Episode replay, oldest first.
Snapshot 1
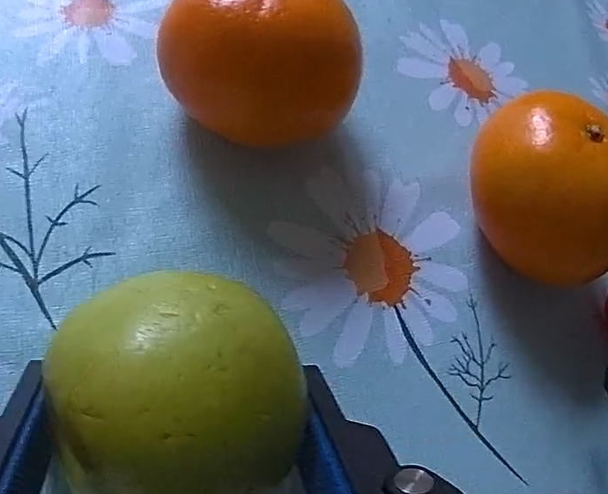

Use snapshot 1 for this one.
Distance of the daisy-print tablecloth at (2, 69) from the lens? 15.0 cm.
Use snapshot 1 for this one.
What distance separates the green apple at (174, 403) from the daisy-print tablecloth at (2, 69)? 13.2 cm.
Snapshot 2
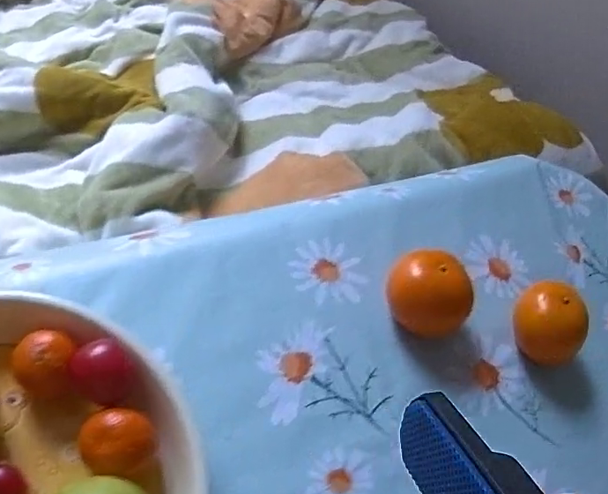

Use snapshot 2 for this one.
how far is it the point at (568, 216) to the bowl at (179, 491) 42.2 cm.
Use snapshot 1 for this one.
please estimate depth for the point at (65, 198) 13.7 cm.
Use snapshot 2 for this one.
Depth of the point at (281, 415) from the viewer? 29.4 cm.
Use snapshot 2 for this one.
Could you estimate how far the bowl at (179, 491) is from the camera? 23.2 cm.
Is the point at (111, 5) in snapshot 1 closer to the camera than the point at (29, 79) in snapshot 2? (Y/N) Y.
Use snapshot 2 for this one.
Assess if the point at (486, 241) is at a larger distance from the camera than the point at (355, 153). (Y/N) N.
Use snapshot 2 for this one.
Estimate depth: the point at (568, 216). 47.9 cm.
